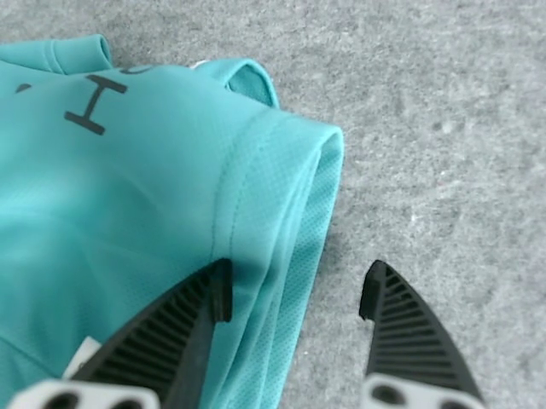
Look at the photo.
Quick one: depth of the teal shirt near 129,214?
a) 0.231 m
b) 0.061 m
c) 0.450 m
d) 0.119 m
Answer: d)
how far away is the spot at pixel 487,89 from the camera in this shot
a) 0.298 m
b) 0.604 m
c) 0.073 m
d) 0.147 m
Answer: d)
what's the real distance the teal shirt near 129,214 to the spot at pixel 531,173
a) 0.068 m
b) 0.098 m
c) 0.048 m
d) 0.140 m
Answer: d)
Work out how far the spot at pixel 111,363 is from the camera's viewpoint.
a) 0.031 m
b) 0.081 m
c) 0.050 m
Answer: b)
